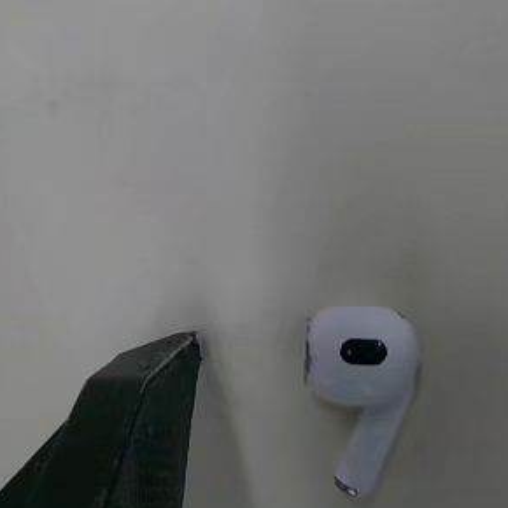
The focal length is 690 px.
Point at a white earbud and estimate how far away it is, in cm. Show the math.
Location: (363, 349)
Edges: (361, 307), (361, 496)
Apparent size = 496 - 307 = 189 px
True size: about 3.1 cm
Depth = focal length * true size / apparent size = 690 * 3.1 / 189 = 11.3 cm
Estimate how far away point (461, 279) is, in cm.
10.5
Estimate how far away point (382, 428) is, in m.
0.107
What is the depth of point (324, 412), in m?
0.107
